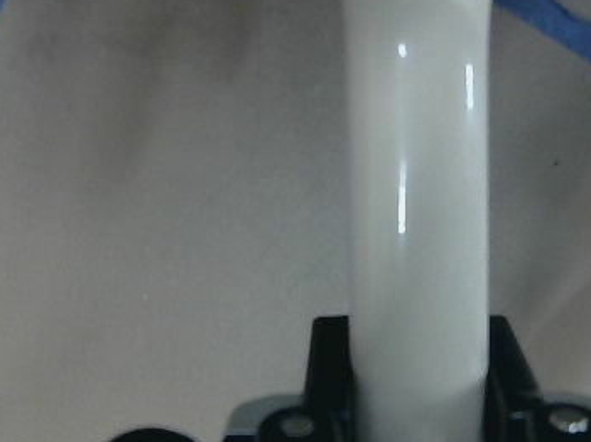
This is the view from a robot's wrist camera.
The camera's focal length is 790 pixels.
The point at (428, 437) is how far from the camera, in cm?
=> around 13.4 cm
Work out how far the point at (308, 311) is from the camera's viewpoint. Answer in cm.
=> around 21.6 cm
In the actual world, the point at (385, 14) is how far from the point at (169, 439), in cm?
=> around 7.2 cm
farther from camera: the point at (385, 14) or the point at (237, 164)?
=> the point at (237, 164)
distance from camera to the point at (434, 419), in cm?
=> around 13.3 cm
